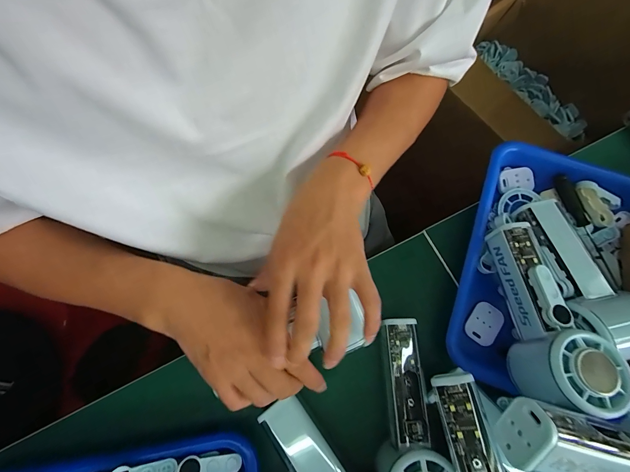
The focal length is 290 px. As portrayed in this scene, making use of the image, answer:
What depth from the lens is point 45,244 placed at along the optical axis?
240 mm

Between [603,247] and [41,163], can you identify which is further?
[603,247]

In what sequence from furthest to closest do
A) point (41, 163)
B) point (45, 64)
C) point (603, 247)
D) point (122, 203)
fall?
point (603, 247), point (122, 203), point (41, 163), point (45, 64)

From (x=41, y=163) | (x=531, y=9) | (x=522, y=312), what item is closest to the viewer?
(x=41, y=163)

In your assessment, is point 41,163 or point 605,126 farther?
point 605,126

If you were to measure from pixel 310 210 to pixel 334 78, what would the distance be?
0.097m

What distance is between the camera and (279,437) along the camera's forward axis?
242 mm

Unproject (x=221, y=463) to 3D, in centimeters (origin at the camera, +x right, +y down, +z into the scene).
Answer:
(-7.8, 19.2, 24.5)

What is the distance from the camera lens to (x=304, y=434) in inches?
9.50

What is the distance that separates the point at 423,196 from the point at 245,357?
0.577m

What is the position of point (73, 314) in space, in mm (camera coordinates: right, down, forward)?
(-501, 164, 605)

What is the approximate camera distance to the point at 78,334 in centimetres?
59.8

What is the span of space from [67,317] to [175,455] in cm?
51.8

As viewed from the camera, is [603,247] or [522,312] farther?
[603,247]

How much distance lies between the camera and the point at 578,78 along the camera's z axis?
65.5 centimetres

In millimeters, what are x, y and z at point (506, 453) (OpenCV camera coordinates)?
(122, 139, 186)

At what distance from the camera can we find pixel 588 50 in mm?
611

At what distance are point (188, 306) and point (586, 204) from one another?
0.411 metres

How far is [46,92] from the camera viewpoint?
0.155 meters

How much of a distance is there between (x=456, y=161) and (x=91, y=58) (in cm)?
61.2

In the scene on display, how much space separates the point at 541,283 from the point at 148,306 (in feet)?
1.042

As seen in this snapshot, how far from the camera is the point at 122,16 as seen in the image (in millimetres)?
145

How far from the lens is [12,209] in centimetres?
23.4
